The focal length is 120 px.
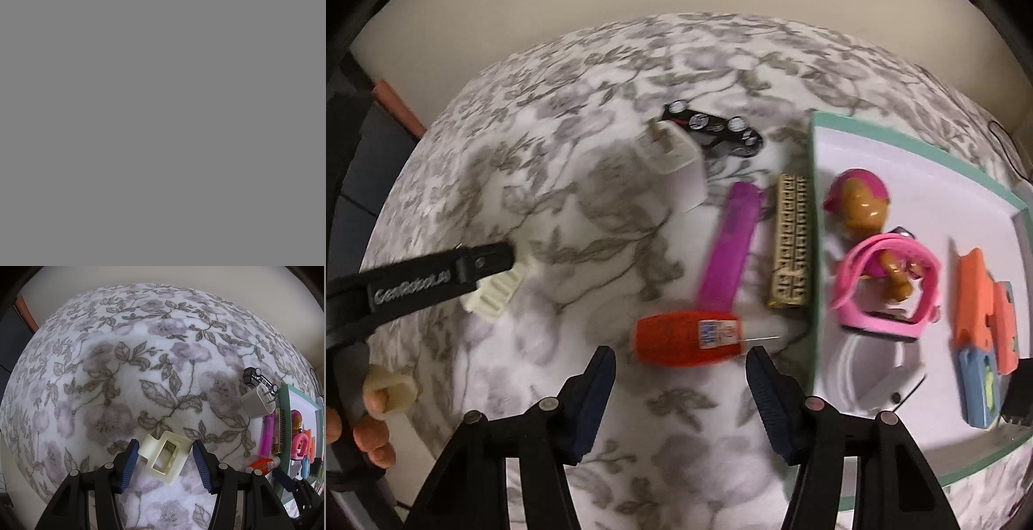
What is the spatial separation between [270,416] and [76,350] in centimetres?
37.5

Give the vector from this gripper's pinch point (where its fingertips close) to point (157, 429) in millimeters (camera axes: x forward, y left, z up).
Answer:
(20, 7, 10)

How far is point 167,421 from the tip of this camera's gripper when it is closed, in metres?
0.03

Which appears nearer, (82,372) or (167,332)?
(82,372)

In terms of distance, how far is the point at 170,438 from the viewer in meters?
0.13

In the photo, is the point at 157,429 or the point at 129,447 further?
the point at 157,429

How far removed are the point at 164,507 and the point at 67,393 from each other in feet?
0.74

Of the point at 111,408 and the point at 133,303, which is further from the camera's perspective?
the point at 133,303

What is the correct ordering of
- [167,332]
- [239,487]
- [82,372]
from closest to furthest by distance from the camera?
1. [239,487]
2. [82,372]
3. [167,332]

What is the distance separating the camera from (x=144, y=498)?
4.96 inches

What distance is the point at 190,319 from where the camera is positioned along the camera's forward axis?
20.3 centimetres

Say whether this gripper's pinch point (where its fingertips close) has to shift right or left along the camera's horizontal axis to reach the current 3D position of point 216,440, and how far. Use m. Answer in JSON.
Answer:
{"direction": "right", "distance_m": 0.068}

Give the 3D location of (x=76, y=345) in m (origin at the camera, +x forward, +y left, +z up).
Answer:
(0.185, 0.180, 0.130)

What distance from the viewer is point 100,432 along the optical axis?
0.479 ft

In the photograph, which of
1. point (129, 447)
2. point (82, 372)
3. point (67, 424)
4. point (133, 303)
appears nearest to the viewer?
point (129, 447)

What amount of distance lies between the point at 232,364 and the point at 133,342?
0.17 metres

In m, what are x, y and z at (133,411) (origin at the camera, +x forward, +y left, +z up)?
(0.155, 0.039, -0.003)

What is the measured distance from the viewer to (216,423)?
0.15m

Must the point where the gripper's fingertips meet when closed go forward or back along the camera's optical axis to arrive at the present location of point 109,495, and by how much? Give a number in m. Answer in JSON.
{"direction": "back", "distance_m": 0.080}

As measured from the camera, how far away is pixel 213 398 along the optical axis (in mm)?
164

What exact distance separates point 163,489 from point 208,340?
0.25 metres

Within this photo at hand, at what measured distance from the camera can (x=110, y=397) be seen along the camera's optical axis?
0.522 feet

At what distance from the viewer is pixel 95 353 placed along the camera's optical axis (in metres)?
0.18

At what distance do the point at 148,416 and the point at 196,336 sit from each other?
0.17 m

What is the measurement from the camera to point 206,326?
20.2 centimetres

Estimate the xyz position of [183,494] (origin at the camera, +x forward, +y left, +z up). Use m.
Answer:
(0.129, -0.024, -0.107)

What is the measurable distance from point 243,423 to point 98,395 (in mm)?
214
